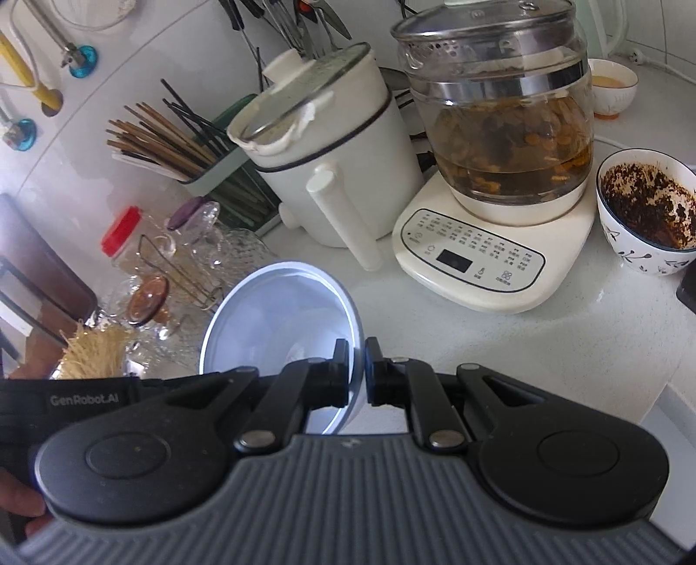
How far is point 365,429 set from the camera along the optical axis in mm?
240

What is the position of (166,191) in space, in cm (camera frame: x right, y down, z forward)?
(-29.6, -12.3, 44.1)

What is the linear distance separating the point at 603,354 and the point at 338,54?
1.151 feet

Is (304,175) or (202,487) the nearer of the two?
(202,487)

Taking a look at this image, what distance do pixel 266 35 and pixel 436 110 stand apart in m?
0.33

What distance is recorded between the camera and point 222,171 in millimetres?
389

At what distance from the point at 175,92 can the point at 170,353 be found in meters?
0.37

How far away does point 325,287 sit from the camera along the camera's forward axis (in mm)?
164

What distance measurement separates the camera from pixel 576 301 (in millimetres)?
220

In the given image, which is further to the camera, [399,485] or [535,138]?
[535,138]

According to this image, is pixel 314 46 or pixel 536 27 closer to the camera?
pixel 536 27

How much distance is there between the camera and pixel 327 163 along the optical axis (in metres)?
0.27

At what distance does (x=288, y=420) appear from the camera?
64 millimetres

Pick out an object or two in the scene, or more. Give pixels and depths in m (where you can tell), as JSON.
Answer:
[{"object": "white pot", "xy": [326, 165]}, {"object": "kettle", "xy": [500, 130], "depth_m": 0.193}, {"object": "dirty patterned bowl", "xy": [648, 213]}]

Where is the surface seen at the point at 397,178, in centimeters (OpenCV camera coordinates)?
(4.7, -9.3, 32.1)

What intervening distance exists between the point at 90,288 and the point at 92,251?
0.07m

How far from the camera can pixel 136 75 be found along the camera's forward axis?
1.113ft

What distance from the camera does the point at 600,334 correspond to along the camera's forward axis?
0.638ft
